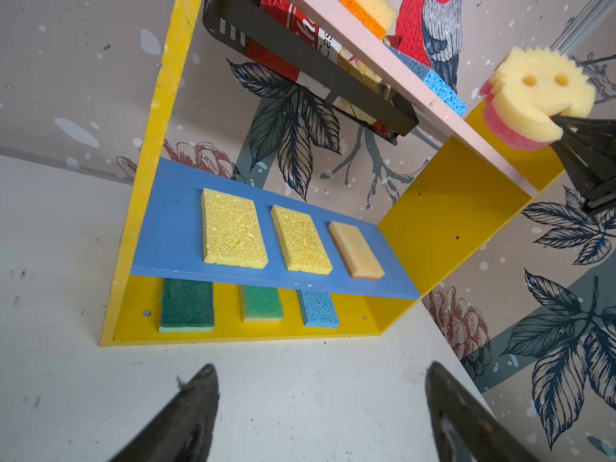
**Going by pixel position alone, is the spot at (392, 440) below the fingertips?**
yes

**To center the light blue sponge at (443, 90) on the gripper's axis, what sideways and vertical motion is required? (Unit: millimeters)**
right: 124 mm, then up: 84 mm

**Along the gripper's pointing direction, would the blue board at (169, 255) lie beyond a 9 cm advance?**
yes

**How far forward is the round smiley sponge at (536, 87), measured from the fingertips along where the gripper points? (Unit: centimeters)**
approx. 25 cm

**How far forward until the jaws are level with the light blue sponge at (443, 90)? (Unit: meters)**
approx. 0.23 m

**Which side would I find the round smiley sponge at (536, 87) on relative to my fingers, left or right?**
right

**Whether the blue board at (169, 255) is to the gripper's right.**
no

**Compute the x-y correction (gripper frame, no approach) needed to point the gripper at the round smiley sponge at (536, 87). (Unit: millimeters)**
right: 236 mm, then up: 86 mm

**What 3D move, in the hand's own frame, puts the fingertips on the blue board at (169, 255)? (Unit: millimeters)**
left: 165 mm, then down: 67 mm, then forward: 177 mm

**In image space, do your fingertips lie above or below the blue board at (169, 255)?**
below

